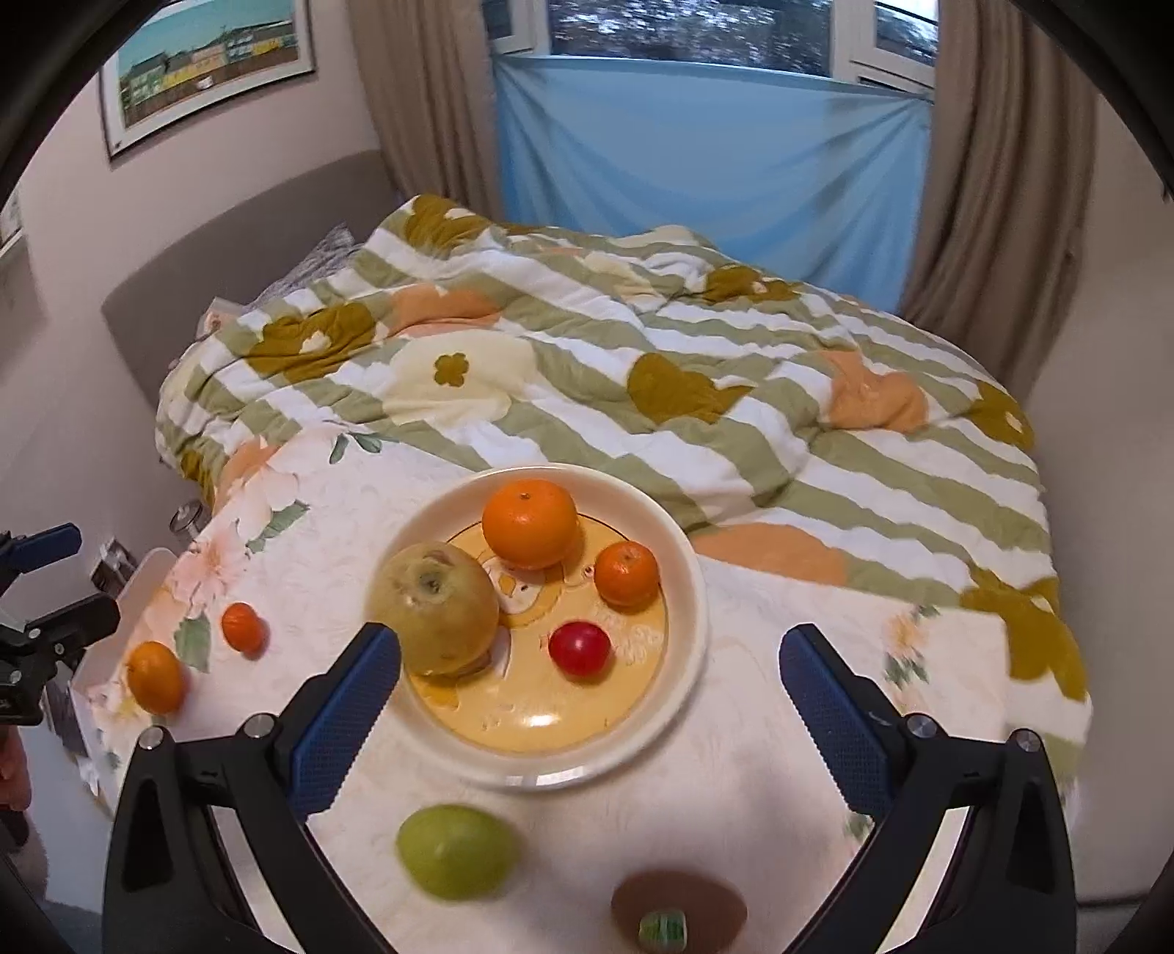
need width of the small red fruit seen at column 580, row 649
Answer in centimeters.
3.1 cm or so.
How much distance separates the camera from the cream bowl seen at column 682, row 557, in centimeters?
It's 25.1 cm away.
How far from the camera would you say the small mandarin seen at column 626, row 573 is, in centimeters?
I'd estimate 24.8 cm.
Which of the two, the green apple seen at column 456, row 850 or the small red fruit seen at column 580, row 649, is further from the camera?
the small red fruit
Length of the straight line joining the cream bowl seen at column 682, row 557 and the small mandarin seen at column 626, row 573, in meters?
Looks like 0.033 m.
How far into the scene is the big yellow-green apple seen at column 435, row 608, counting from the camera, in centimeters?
It's roughly 20.6 cm from the lens.
